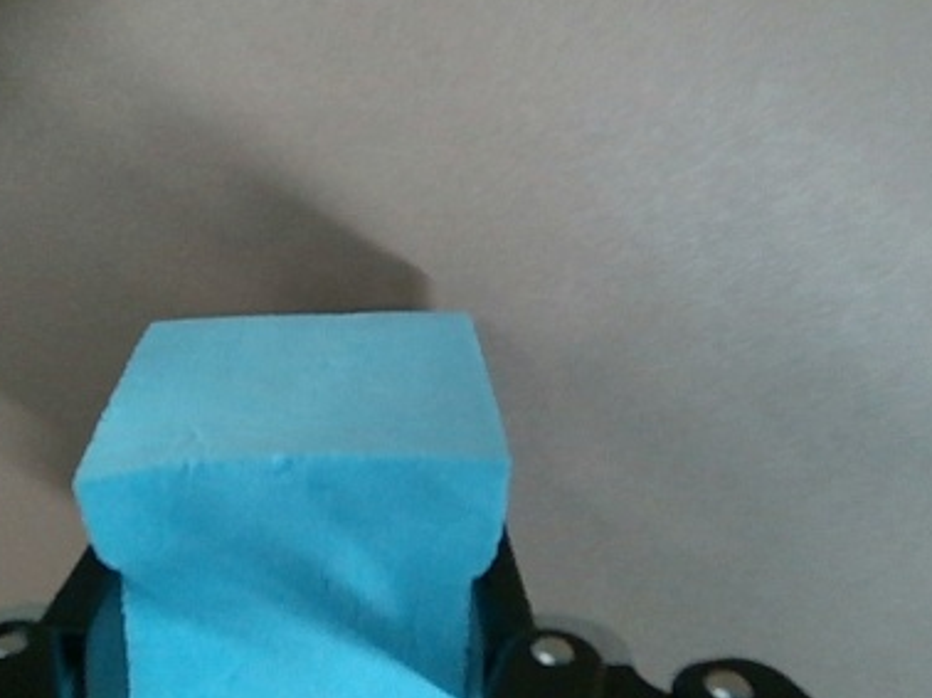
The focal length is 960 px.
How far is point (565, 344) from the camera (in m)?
0.201
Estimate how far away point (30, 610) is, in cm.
21.5
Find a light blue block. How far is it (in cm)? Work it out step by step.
Position in the image: (294, 477)
Endpoints: (110, 563), (492, 558)
Size in pixels = √((492 - 110)² + (563 - 558)²) = 382 px
Real size ≈ 5.5 cm
Depth = focal length × real size / size in pixels = 960 × 5.5 / 382 = 13.8 cm
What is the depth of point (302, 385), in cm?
15.0
